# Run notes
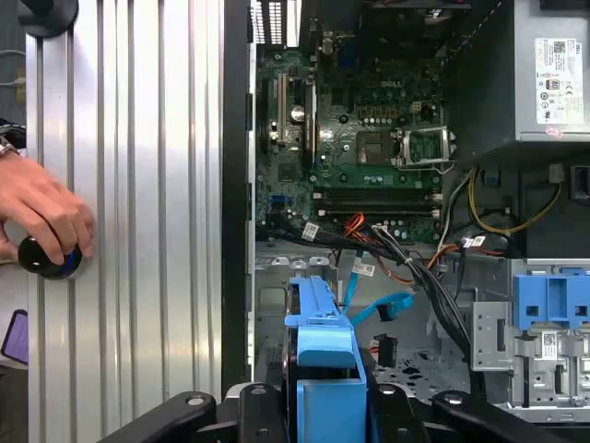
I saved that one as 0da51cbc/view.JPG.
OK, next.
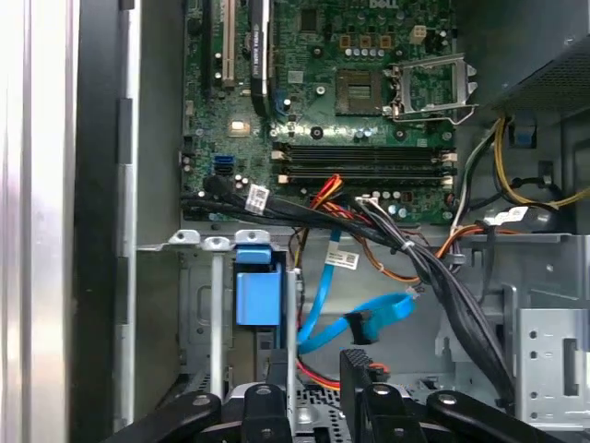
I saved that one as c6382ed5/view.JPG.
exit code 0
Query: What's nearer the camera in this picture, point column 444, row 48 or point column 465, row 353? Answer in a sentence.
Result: Pretty sure it's point column 465, row 353.
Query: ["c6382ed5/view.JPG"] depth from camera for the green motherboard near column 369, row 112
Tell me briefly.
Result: Around 32.9 centimeters.
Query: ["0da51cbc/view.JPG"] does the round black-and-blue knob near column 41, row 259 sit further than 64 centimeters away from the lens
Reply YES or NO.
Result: NO
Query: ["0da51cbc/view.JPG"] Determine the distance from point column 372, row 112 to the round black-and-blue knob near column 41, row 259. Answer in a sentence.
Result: I get 43.8 centimeters.
